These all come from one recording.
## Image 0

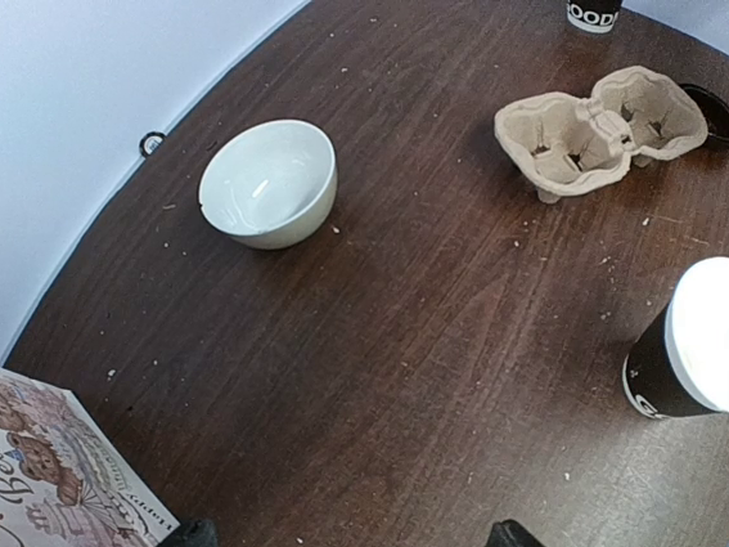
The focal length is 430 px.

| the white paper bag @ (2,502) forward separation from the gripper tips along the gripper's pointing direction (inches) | 1.7 |
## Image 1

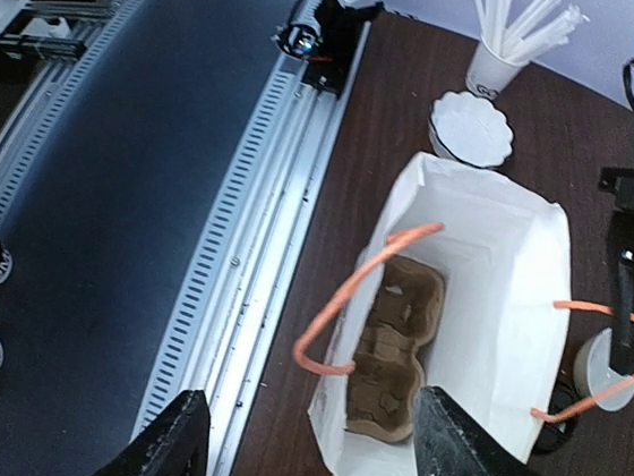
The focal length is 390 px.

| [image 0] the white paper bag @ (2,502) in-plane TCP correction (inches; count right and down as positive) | (-7.1, 2.6) |
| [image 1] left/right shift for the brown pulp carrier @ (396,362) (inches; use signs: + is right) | 3.9 |
